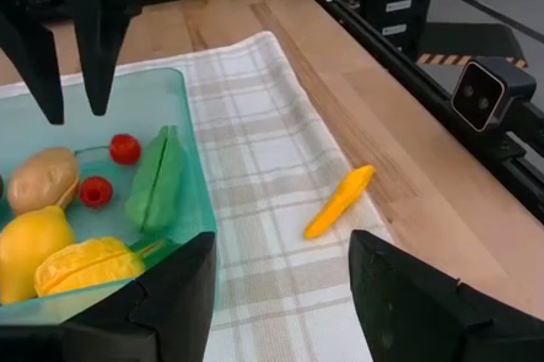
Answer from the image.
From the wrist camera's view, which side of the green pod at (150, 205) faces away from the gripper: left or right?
Left.
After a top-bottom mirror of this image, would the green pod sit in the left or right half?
Left.
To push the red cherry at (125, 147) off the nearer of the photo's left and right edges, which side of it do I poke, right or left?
Right.
